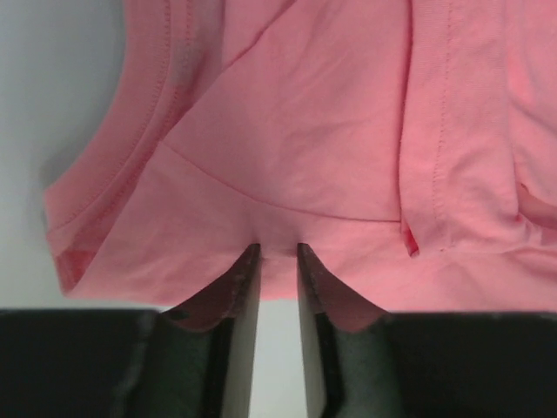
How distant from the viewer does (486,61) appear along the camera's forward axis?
14.3 centimetres

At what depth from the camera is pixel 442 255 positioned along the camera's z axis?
20.2 centimetres

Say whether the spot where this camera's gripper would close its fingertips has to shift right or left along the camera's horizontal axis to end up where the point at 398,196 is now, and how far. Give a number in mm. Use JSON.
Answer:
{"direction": "right", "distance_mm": 60}

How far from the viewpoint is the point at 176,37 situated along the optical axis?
0.394ft

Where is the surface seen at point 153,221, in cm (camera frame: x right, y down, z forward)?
(-5.3, 0.6, 14.2)

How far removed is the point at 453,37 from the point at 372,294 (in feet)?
0.450

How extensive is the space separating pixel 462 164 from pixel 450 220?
31mm

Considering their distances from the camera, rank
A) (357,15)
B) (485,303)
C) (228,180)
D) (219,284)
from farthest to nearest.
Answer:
(485,303) → (228,180) → (357,15) → (219,284)

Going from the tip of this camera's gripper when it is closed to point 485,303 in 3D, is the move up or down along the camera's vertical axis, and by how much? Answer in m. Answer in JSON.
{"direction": "down", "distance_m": 0.056}

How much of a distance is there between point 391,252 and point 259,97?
0.108 m

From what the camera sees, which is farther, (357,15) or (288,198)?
(288,198)

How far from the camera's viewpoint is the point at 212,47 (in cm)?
12.2

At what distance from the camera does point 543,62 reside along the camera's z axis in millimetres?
159

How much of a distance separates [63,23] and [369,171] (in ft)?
0.428

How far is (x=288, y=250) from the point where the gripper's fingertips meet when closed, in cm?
1.4

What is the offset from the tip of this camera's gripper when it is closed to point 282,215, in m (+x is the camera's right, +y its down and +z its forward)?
(0.003, -0.014, 0.005)

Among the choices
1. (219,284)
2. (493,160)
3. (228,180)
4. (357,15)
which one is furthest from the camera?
(493,160)

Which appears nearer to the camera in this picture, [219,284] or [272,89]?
[219,284]

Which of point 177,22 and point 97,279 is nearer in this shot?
point 177,22

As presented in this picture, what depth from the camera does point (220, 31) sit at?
0.118 m

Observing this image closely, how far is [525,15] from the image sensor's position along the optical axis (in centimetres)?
14.5

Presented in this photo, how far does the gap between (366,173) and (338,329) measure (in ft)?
0.348

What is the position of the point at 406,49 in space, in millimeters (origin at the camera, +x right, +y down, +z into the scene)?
(49, -61, 132)

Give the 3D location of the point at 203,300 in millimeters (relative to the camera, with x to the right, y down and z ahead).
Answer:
(-20, 24, 86)

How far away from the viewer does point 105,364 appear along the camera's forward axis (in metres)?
0.032

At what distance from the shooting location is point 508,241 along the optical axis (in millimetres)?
187

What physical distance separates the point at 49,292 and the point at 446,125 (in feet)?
0.665
